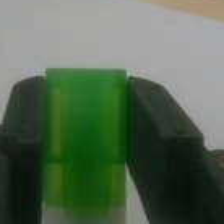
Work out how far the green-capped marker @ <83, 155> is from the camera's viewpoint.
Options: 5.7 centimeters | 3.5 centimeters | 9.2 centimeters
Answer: 9.2 centimeters
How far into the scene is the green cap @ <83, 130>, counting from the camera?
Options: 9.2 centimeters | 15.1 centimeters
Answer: 9.2 centimeters
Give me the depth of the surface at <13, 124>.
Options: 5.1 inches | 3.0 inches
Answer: 3.0 inches
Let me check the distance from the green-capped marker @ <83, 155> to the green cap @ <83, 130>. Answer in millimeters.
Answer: 6 millimeters
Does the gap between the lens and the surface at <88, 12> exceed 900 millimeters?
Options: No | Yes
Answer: No
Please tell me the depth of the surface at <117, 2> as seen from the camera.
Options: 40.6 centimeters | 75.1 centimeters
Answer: 40.6 centimeters
